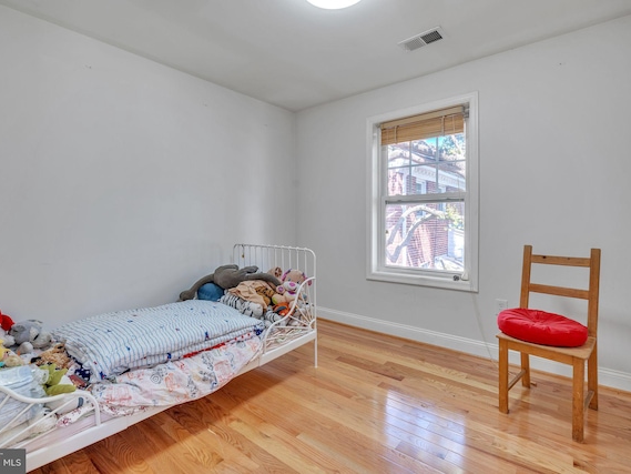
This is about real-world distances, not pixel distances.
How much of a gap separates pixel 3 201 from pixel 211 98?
67.5 inches

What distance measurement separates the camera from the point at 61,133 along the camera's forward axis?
2.05 metres

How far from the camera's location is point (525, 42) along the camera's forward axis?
7.82 ft

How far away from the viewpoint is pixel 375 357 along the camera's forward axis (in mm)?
2654

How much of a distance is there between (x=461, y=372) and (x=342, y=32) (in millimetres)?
2481

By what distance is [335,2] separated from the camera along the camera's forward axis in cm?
179

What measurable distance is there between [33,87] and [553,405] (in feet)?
11.9

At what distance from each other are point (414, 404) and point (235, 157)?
2.48 metres

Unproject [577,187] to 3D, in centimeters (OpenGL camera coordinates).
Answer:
(174, 33, -228)

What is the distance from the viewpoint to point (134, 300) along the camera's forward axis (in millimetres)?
2429

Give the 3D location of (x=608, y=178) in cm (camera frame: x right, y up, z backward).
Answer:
(186, 37, -219)

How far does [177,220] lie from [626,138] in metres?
3.14

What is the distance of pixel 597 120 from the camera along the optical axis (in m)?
2.20

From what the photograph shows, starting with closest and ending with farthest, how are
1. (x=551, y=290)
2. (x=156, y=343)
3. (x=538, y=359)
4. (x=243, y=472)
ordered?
(x=243, y=472) → (x=156, y=343) → (x=551, y=290) → (x=538, y=359)

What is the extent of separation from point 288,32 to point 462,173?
1.72m

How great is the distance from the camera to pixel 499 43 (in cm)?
239

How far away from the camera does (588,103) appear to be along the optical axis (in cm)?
223

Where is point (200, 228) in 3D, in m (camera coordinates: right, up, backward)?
(-1.00, 0.08, -2.85)

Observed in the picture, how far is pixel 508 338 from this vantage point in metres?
1.90

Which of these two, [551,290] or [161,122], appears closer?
[551,290]

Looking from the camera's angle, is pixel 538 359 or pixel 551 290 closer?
pixel 551 290

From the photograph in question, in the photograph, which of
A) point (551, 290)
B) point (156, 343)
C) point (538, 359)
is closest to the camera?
point (156, 343)

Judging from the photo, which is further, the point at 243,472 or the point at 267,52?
the point at 267,52
